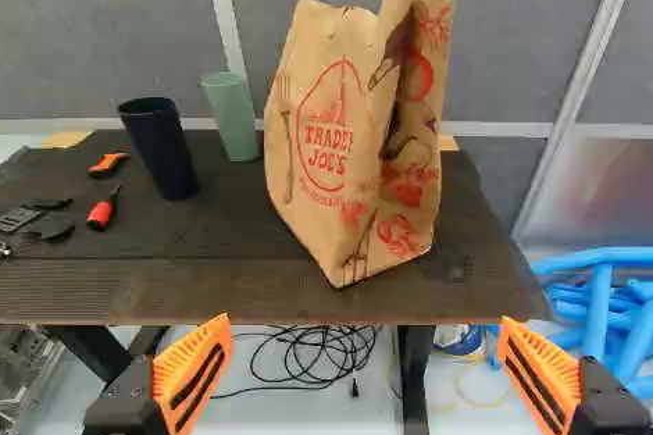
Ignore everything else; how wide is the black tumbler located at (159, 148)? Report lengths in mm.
78 millimeters.
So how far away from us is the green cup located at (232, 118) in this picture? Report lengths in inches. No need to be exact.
27 inches.
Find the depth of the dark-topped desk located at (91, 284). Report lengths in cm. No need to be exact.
47 centimeters.
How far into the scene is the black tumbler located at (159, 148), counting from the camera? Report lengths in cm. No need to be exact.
56 centimeters.
